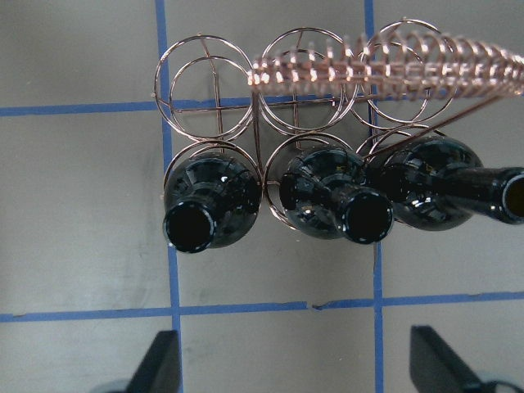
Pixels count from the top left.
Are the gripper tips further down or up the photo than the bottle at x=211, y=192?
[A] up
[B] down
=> [B]
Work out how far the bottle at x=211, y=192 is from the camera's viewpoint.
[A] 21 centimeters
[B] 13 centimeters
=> [A]
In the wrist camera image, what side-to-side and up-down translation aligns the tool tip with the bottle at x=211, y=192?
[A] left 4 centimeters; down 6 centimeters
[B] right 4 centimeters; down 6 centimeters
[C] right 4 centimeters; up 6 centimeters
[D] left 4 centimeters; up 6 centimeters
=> [D]
